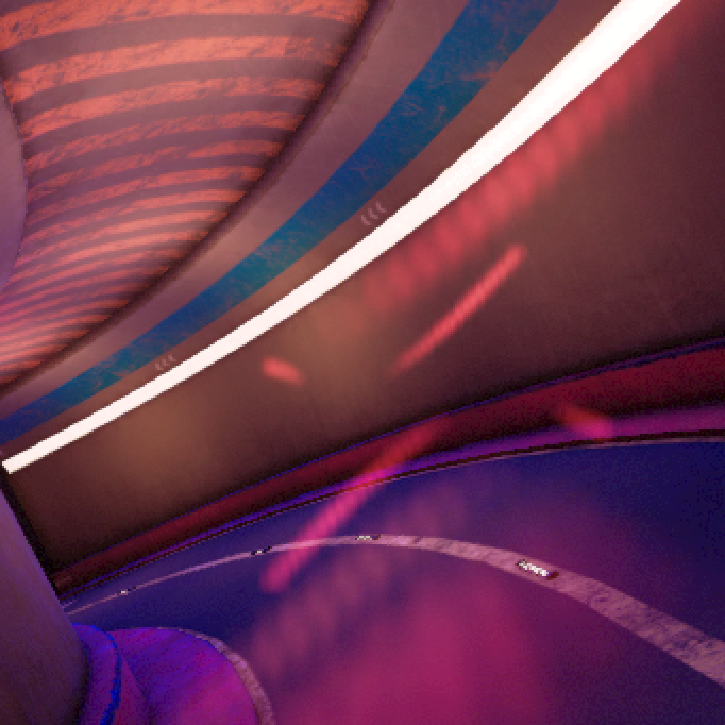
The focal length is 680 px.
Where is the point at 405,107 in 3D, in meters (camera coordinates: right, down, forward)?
(1.28, -7.00, 19.13)

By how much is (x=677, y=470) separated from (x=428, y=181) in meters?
12.5

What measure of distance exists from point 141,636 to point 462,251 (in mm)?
14954

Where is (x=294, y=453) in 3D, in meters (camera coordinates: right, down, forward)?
(-3.12, 4.49, 32.95)

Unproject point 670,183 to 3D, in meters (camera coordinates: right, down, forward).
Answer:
(6.65, -3.79, 14.26)

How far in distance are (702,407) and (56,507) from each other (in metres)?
36.9

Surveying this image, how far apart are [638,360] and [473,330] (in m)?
6.98

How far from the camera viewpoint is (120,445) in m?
38.7

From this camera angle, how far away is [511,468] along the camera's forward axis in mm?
18299

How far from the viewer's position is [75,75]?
46.8ft

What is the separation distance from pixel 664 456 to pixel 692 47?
776 cm

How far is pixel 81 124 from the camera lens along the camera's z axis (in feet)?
53.1

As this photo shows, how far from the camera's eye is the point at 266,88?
60.6 feet

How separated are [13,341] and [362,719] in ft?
91.1

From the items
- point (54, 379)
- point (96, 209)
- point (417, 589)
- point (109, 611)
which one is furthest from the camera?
point (54, 379)

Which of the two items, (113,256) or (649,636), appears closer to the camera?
(649,636)

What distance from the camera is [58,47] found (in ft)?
43.2

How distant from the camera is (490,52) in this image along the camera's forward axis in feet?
53.5

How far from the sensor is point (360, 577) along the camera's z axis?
15.3 metres

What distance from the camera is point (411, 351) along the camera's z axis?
84.5 ft

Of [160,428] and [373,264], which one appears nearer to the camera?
[373,264]

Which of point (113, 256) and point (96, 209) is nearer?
point (96, 209)

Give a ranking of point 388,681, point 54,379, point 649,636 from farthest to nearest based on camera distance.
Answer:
point 54,379, point 388,681, point 649,636
